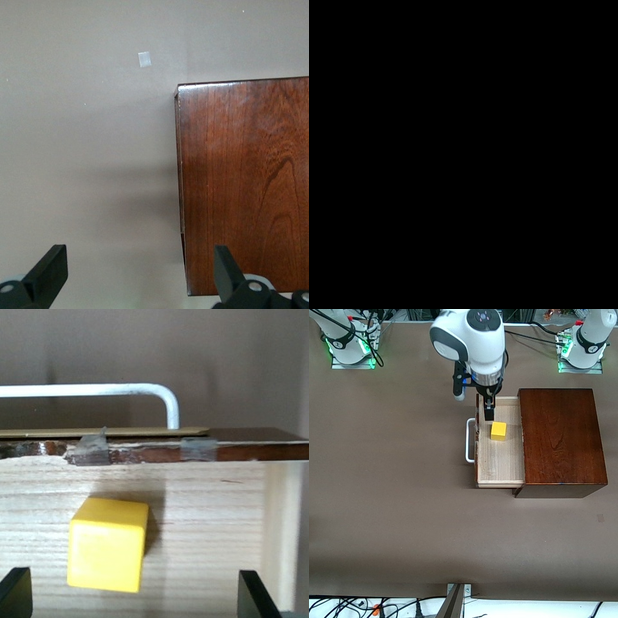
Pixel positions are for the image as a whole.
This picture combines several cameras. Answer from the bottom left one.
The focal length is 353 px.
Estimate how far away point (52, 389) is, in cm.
23.0
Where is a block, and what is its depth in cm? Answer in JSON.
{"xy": [106, 544], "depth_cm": 23.2}
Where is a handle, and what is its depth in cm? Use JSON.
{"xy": [54, 391], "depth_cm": 23.0}
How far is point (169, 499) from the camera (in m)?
0.275
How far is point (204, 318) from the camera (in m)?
0.351
